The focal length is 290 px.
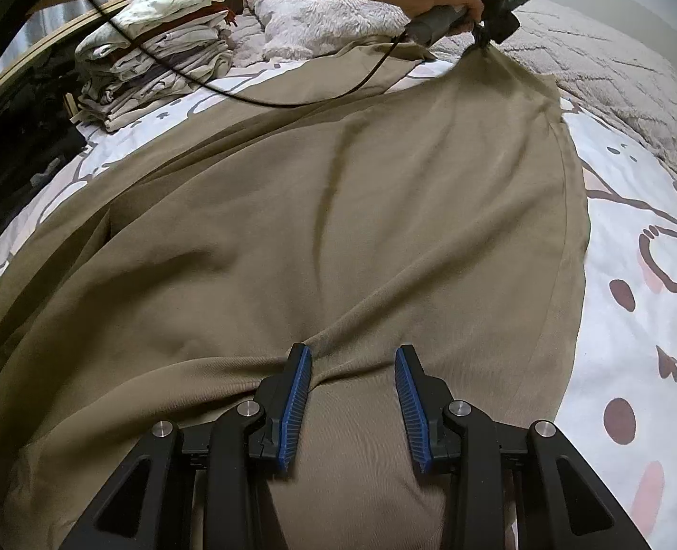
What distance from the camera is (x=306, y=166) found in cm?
17.3

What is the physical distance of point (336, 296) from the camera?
0.128 metres

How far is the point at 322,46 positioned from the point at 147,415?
0.635 metres

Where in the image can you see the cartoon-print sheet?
[645,285]

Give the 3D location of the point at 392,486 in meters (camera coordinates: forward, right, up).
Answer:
(0.079, 0.017, -0.073)

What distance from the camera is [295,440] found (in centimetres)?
7.7

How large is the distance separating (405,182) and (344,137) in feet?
0.200

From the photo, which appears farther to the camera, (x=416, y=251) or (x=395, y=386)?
(x=416, y=251)

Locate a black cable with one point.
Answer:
(294, 105)

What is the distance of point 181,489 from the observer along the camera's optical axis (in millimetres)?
53

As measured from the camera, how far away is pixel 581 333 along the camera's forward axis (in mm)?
114

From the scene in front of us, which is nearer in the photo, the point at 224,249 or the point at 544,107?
the point at 224,249

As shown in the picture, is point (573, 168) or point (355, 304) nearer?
point (355, 304)

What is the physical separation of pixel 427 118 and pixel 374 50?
13.83 inches

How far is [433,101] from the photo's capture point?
0.244 m

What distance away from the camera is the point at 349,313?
0.119 m

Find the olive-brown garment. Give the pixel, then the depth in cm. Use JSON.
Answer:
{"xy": [351, 218], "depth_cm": 15.6}

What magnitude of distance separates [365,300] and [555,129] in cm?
32.4

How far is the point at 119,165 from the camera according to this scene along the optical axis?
0.222 meters

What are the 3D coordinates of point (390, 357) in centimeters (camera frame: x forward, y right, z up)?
(11.1, 2.0, -3.3)
